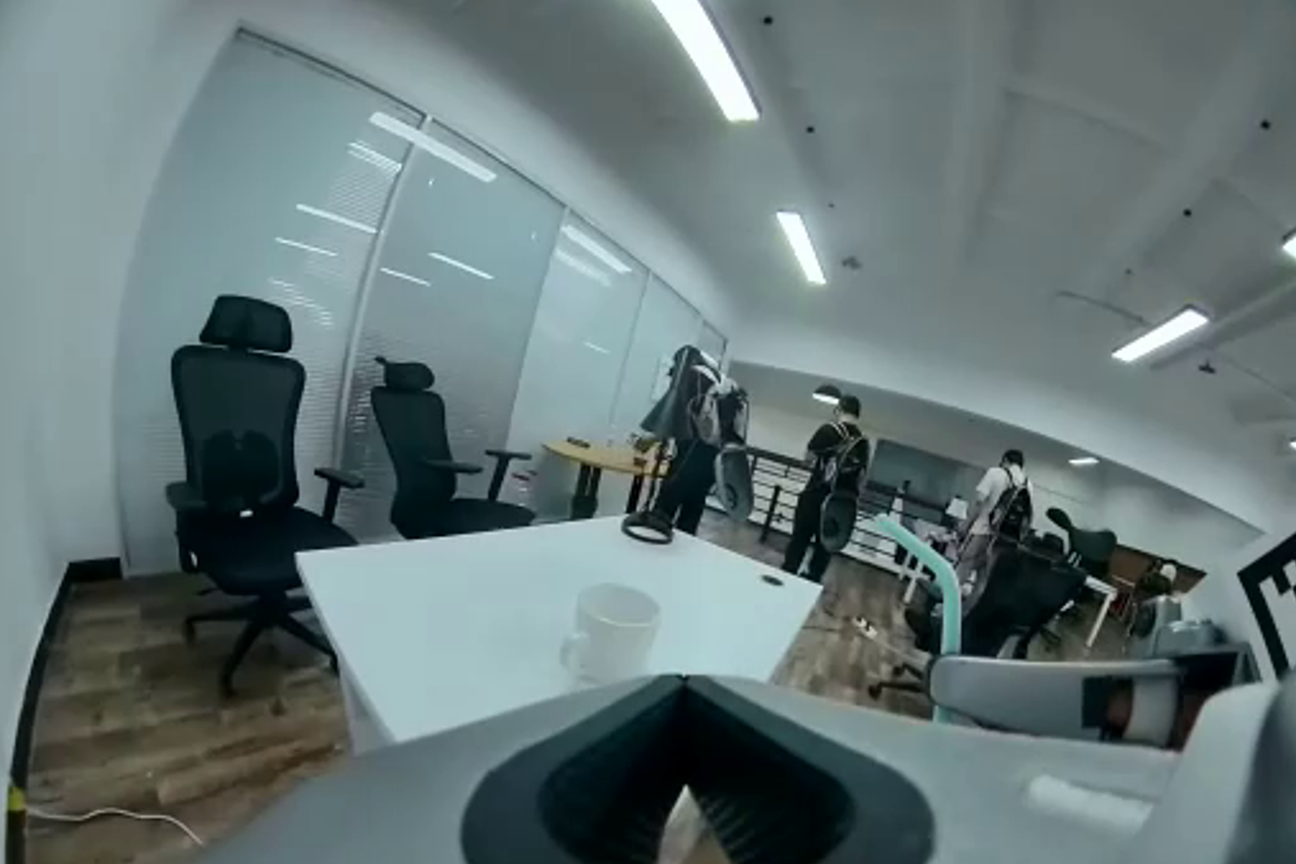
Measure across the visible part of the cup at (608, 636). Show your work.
Actual size ~ 8.5 cm
Edges: (573, 631), (652, 643)
Size in pixels = sqrt((652 - 573)**2 + (643 - 631)**2) = 80 px
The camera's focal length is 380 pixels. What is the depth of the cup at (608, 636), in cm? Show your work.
Depth = focal length * actual size / size in pixels = 380 * 8.5 / 80 = 40.4 cm
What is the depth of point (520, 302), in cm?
220.5
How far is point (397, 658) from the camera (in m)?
0.334
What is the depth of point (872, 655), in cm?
209.4
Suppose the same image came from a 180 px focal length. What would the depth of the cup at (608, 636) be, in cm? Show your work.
Depth = focal length * actual size / size in pixels = 180 * 8.5 / 80 = 19.1 cm
